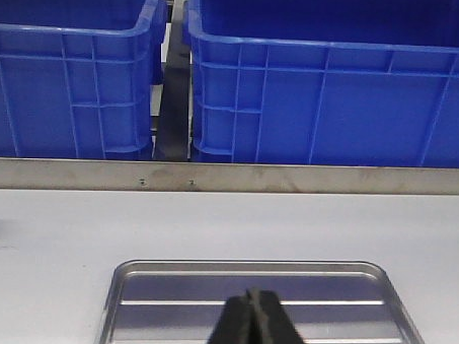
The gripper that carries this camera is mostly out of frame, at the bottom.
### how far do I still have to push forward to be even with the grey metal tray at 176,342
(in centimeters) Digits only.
20.4

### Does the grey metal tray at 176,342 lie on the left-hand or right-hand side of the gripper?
left

